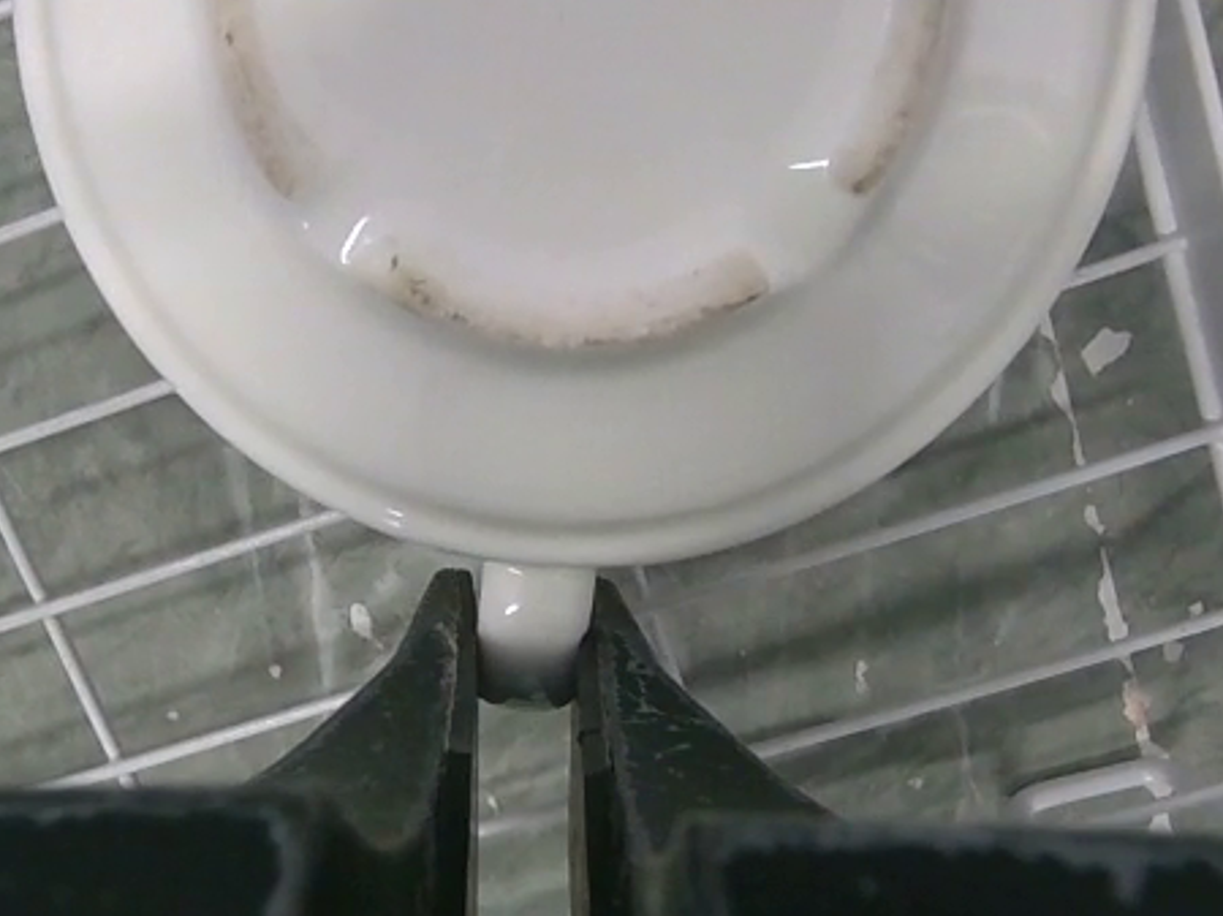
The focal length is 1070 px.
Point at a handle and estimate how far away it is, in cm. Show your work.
Position in the image: (534, 610)
Edges: (479, 632), (580, 638)
Span in the image = √((580 - 479)² + (638 - 632)²) = 101 px
True span ≈ 1.1 cm
Distance = focal length · true span / span in the image = 1070 · 1.1 / 101 = 11.7 cm
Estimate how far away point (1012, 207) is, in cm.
9.8
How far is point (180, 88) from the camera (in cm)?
9.7
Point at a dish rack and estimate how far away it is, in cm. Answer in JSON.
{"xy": [1191, 248], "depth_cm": 18.4}
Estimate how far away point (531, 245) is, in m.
0.098
